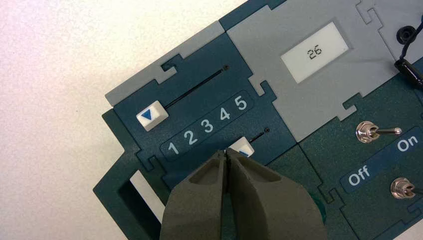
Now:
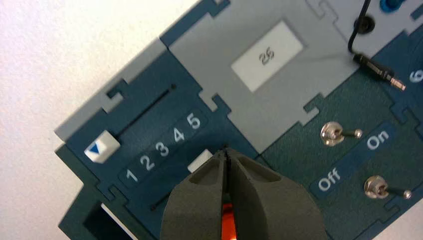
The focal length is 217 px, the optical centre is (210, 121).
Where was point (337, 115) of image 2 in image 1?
[373, 115]
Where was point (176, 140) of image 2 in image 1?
[222, 119]
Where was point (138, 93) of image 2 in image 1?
[192, 69]
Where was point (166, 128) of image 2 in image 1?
[213, 106]
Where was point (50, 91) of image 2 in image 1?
[85, 65]
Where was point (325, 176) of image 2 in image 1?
[356, 172]
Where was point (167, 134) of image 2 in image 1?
[214, 112]
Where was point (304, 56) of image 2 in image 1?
[349, 57]
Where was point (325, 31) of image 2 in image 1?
[370, 36]
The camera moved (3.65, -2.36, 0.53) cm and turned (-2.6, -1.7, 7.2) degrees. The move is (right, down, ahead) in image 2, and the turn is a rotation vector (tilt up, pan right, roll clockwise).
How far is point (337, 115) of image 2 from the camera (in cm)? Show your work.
In image 1: (373, 115)
Lens distortion: small
Without the rotation = (373, 115) rotated by (2.6, 1.7, -7.2) degrees = (381, 84)
Shift in x = 381 - 337 = 44 px
Pixels from centre = 381 - 210 = 171 px
Depth = (focal length · move right - pixels from centre · move ahead) / shift = (217 · 3.65 - 171 · 0.53) / 44 = (792.05 - 90.63) / 44 = 701.42 / 44 = 15.9 cm
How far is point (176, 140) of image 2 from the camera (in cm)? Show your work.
In image 1: (222, 119)
Lens distortion: small
Without the rotation = (222, 119) rotated by (2.6, 1.7, -7.2) degrees = (228, 107)
Shift in x = 228 - 176 = 52 px
Pixels from centre = 228 - 210 = 18 px
Depth = (focal length · move right - pixels from centre · move ahead) / shift = (217 · 3.65 - 18 · 0.53) / 52 = (792.05 - 9.54) / 52 = 782.51 / 52 = 15.0 cm
